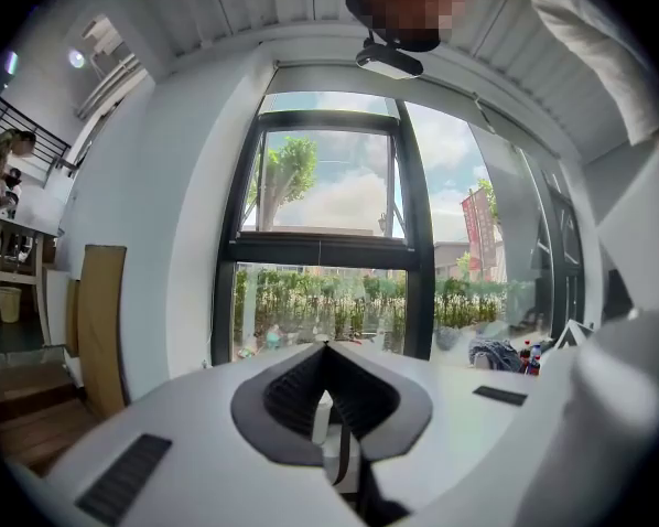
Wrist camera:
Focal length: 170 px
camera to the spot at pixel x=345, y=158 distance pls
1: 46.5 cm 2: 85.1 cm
2
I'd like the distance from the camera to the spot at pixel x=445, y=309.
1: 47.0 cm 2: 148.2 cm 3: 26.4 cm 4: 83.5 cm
4
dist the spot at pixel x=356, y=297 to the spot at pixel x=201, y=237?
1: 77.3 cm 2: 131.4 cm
1
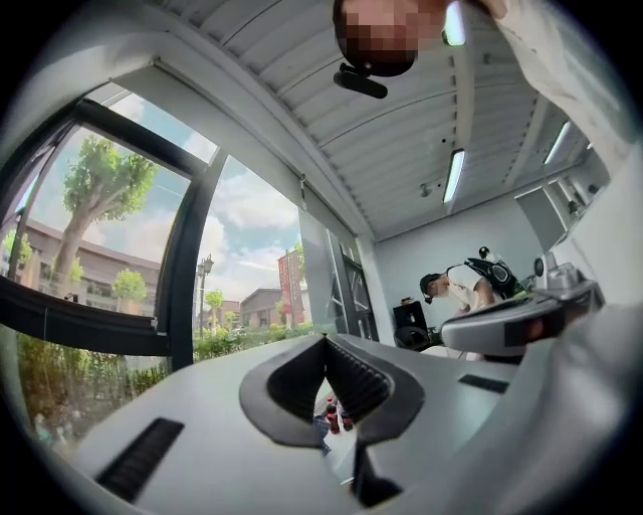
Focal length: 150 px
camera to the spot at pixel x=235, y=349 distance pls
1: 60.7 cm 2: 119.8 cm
1
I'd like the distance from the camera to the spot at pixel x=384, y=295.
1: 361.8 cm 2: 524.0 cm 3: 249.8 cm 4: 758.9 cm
3
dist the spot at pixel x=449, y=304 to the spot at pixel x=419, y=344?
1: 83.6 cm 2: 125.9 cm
2
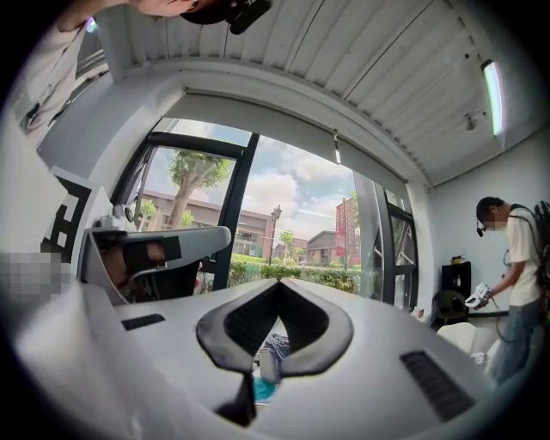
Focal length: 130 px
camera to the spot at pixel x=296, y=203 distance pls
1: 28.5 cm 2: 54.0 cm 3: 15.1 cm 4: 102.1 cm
4
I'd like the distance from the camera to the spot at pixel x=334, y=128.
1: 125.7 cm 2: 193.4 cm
1
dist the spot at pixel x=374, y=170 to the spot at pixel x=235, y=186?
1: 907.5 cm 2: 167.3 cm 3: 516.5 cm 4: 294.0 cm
2
